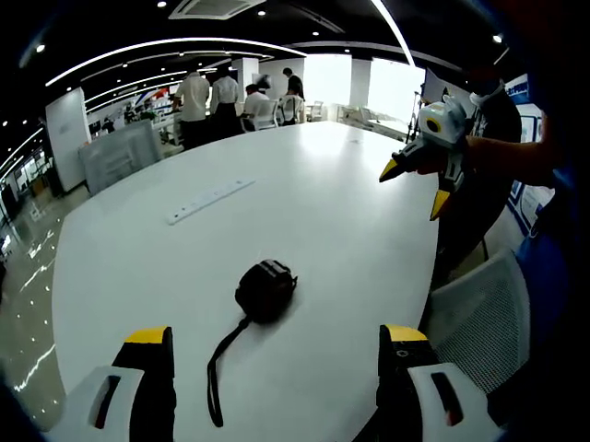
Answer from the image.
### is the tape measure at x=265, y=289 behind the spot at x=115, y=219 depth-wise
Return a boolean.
false

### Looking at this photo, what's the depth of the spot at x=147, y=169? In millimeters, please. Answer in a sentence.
The depth of the spot at x=147, y=169 is 731 millimeters.

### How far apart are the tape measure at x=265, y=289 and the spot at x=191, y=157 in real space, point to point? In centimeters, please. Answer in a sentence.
A straight line from the tape measure at x=265, y=289 to the spot at x=191, y=157 would be 80.4 centimeters long.

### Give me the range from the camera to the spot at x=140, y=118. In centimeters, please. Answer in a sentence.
Measured from the camera, the spot at x=140, y=118 is 282.4 centimeters away.

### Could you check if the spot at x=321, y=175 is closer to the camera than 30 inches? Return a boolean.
true

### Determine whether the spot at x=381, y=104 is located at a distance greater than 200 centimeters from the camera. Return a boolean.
true

